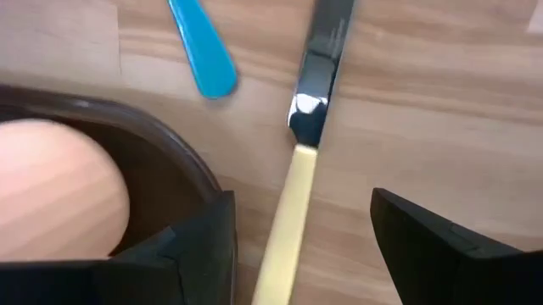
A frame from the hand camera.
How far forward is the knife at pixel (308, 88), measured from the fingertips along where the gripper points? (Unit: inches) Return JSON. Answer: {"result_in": 1.0}
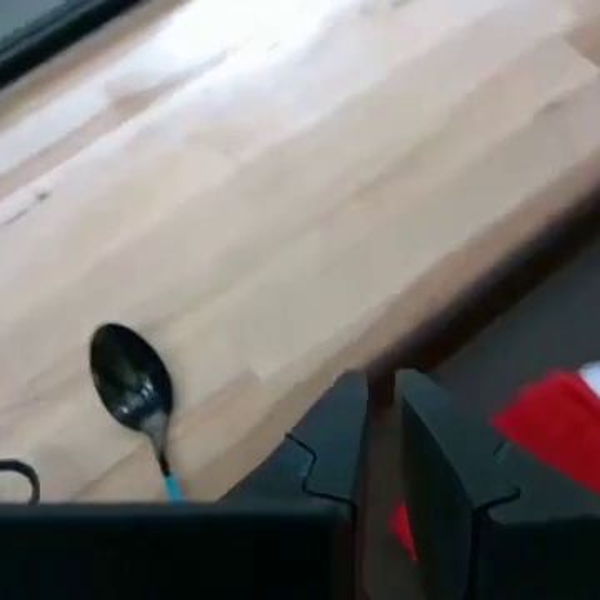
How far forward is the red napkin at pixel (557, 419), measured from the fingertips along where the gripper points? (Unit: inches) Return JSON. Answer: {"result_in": 5.3}
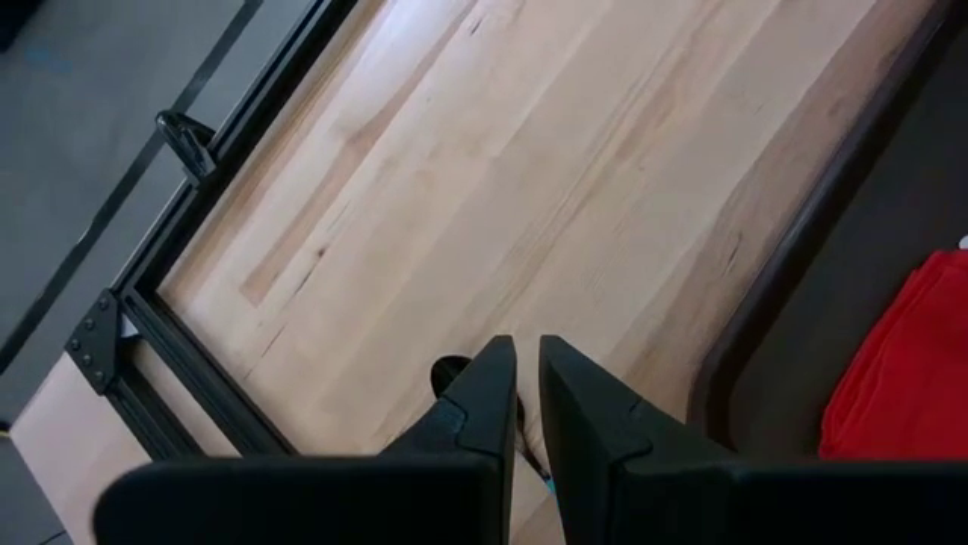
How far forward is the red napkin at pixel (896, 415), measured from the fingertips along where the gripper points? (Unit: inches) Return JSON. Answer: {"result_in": 4.0}
